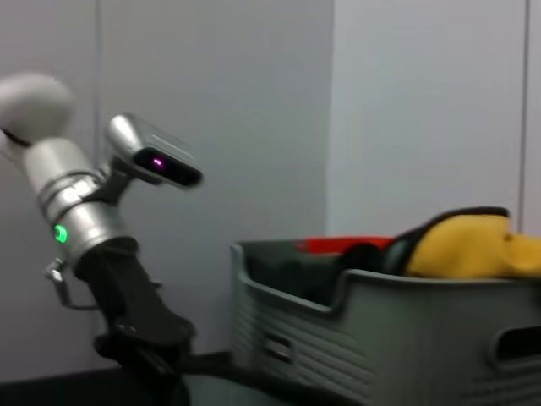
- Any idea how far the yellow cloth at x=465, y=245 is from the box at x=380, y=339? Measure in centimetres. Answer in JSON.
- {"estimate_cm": 9.3}
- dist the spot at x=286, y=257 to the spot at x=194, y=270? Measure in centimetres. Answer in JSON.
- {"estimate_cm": 17.8}
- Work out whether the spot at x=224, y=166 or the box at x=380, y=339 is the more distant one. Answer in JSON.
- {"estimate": "spot at x=224, y=166"}
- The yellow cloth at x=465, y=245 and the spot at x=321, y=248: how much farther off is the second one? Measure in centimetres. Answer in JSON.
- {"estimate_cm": 35.6}
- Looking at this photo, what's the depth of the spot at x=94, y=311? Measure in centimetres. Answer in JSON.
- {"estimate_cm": 73.1}
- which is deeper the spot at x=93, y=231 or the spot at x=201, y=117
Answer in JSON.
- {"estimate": "spot at x=201, y=117"}
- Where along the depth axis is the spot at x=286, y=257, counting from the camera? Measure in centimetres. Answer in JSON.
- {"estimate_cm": 69.7}
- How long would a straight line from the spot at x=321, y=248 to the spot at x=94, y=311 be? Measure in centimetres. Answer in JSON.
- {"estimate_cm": 33.5}
